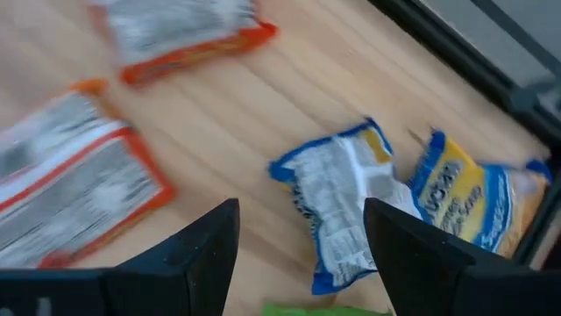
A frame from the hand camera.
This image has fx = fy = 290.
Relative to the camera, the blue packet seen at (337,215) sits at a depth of 22.4 cm.
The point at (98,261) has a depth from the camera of 23.6 cm.
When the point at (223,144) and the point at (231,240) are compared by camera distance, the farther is the point at (223,144).
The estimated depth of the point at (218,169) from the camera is 25.4 cm.
